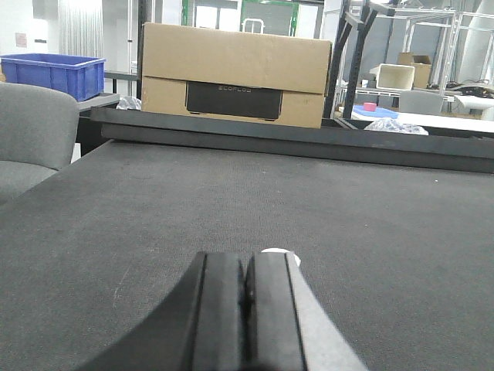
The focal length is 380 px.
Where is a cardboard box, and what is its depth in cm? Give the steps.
Pixel: (235, 73)
Opposite edges: (142, 66), (324, 85)
Size in the image = sqrt((324 - 142)^2 + (85 - 66)^2) = 183 px
Physical size: about 45.6 cm
Distance = focal length * physical size / size in the image = 380 * 45.6 / 183 = 94.7 cm
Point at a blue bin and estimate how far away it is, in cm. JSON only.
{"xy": [54, 73], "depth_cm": 146.6}
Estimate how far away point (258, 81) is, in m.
0.939
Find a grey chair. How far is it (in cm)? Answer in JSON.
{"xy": [30, 131], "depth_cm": 116.8}
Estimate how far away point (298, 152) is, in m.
0.968
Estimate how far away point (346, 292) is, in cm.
42.2
